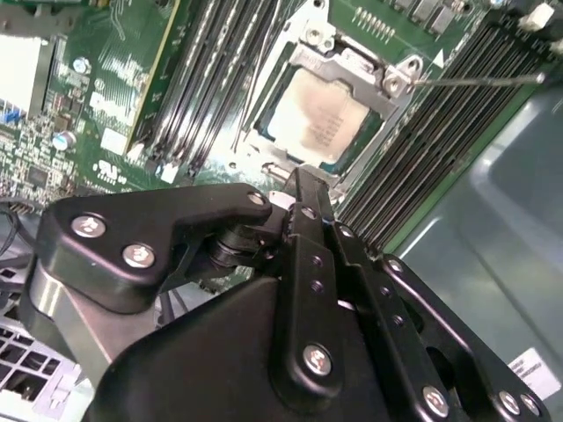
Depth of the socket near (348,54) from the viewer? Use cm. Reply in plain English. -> The distance from the camera to the socket near (348,54) is 16.4 cm.
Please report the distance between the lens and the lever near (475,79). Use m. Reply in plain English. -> The lever near (475,79) sits 0.177 m from the camera.
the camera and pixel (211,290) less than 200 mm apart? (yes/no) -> No
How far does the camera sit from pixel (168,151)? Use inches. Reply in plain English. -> Pixel (168,151) is at a depth of 7.7 in.
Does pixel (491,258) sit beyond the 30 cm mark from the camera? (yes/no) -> No
